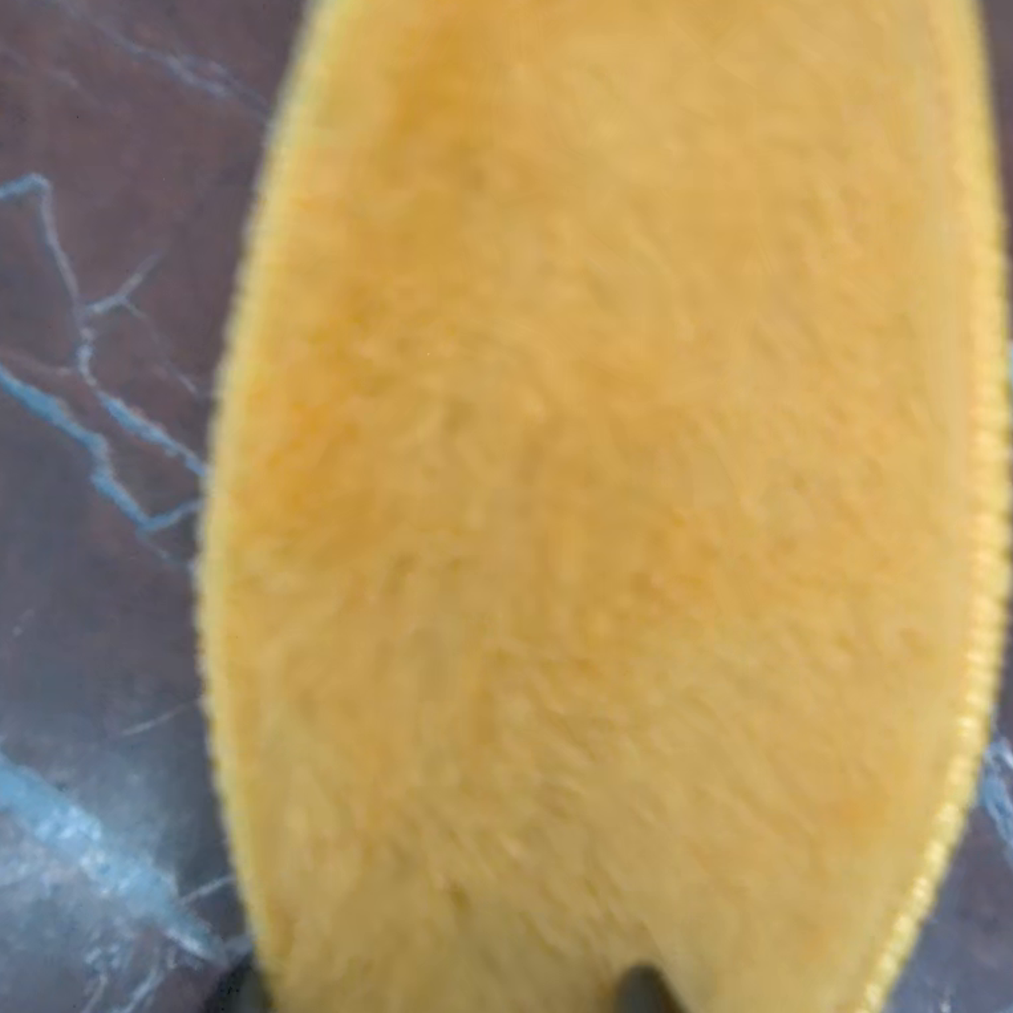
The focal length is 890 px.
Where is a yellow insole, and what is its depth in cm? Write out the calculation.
Location: (606, 527)
Endpoints: (207, 519), (1008, 519)
Apparent size = 1008 - 207 = 801 px
True size: about 7.8 cm
Depth = focal length * true size / apparent size = 890 * 7.8 / 801 = 8.7 cm
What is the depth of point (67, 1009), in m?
0.10
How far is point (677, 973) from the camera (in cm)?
8.7
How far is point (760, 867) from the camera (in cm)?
8.7
